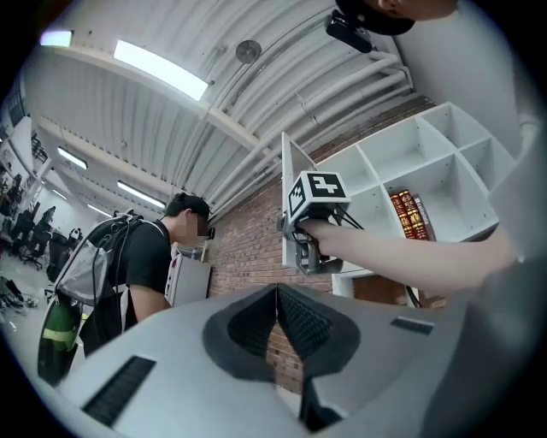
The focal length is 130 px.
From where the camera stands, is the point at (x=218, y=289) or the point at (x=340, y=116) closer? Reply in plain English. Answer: The point at (x=340, y=116) is closer to the camera.
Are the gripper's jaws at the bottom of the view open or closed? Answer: They look closed, or nearly so
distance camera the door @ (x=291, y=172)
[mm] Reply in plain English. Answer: Somewhere near 469 mm.
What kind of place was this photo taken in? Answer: An indoor lab or workshop
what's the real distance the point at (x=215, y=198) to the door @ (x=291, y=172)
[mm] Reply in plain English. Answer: The distance is about 1948 mm.
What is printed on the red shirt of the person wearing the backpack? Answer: The shirt is black, not red
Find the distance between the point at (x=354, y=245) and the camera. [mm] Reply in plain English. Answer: 167 mm from the camera.
